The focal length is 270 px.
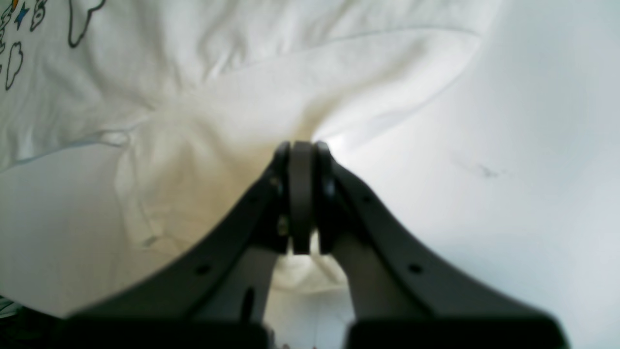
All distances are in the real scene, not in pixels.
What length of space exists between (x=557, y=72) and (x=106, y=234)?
253 mm

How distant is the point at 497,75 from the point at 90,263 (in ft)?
0.84

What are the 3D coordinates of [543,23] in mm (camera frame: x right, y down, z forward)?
(92, -60, 104)

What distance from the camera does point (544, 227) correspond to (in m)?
0.10

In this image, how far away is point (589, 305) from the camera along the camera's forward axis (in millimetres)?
95

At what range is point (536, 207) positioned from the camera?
0.10m

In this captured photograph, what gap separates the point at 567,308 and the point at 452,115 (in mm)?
85

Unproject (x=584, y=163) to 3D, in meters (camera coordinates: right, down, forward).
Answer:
(0.103, -0.004, 0.098)

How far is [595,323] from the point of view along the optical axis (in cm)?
9.5

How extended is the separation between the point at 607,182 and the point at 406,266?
0.319ft

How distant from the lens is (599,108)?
0.321 feet

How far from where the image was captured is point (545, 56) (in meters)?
0.10

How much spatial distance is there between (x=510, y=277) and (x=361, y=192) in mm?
72

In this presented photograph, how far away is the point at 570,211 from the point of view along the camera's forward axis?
3.90 inches

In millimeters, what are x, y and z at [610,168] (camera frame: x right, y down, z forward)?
(110, -2, 96)

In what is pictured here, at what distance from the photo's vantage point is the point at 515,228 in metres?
0.10

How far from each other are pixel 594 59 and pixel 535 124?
0.101ft

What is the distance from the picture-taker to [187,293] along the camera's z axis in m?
0.05
